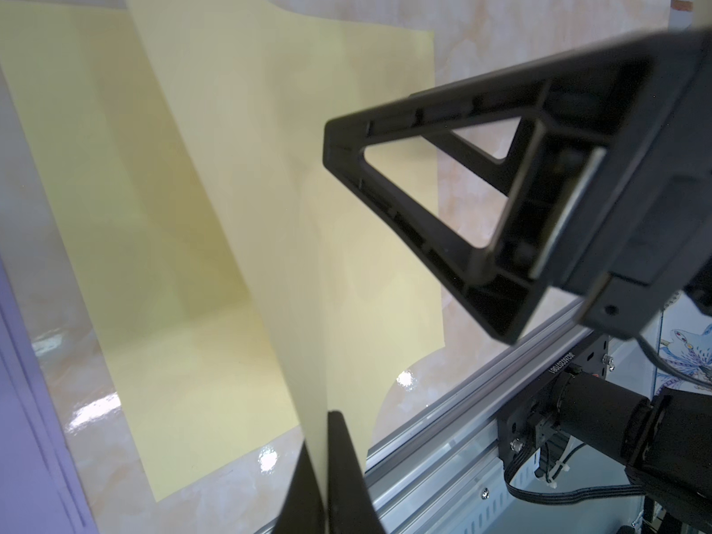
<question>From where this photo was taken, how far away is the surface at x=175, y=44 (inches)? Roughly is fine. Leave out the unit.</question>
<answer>4</answer>
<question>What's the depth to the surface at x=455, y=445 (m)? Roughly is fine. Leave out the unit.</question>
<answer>0.27</answer>
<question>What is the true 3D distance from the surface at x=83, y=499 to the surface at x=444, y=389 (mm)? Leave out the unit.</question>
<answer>229</answer>
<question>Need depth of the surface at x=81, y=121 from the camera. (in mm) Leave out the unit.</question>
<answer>102</answer>
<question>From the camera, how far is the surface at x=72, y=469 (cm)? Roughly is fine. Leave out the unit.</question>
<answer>12</answer>
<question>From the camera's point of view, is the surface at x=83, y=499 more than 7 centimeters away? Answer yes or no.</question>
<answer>Yes.</answer>
